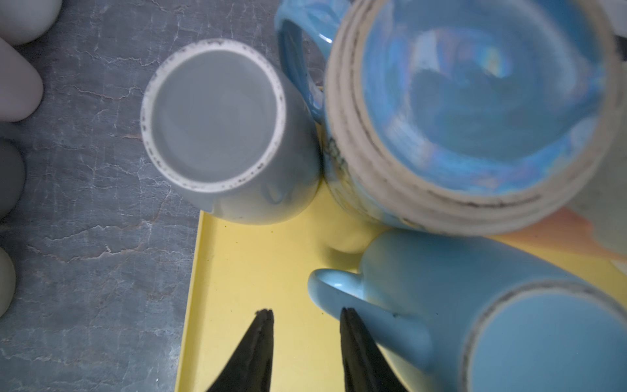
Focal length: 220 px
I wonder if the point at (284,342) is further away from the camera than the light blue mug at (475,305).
Yes.
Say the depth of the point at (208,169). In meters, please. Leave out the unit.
0.077
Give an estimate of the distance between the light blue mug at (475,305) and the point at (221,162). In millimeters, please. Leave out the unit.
92
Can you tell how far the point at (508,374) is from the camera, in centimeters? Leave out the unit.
6.3
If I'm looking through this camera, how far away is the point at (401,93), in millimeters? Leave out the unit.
61
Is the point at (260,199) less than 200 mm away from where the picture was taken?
Yes.
